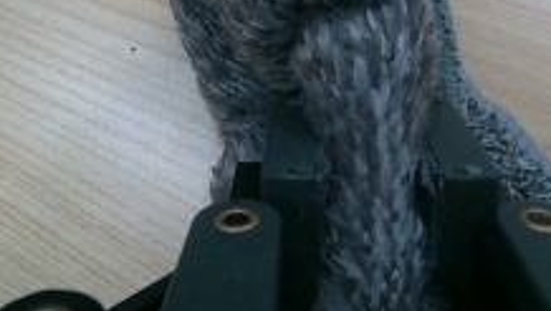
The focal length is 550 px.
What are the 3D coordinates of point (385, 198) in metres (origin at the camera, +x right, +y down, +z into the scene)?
(0.016, 0.006, 0.080)

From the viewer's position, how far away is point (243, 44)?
9.3 cm

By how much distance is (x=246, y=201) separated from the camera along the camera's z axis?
0.249 ft

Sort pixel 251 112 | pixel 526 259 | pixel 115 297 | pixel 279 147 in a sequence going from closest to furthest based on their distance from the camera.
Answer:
pixel 526 259, pixel 279 147, pixel 251 112, pixel 115 297

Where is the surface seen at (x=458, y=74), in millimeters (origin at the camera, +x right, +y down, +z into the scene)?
(46, -20, 133)

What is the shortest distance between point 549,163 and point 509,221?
5.2cm

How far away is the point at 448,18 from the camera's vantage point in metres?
0.146

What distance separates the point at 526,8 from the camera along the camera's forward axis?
14.8cm

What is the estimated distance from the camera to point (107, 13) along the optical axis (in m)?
0.157

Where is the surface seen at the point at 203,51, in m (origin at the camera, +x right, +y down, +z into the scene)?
(-0.014, -0.021, 0.110)

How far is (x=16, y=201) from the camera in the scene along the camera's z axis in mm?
139

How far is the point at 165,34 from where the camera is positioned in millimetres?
153

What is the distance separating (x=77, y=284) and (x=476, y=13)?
0.124m

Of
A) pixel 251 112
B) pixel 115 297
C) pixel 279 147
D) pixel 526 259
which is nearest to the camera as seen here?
pixel 526 259

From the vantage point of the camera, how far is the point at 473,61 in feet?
0.471

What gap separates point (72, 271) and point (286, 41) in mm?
78

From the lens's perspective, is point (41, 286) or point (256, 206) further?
point (41, 286)

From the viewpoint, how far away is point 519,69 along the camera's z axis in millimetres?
141

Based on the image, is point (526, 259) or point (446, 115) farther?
point (446, 115)

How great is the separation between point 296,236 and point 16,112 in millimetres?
102

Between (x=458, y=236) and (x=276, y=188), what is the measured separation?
26 millimetres

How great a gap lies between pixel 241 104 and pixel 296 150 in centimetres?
2.9

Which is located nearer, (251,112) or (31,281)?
(251,112)
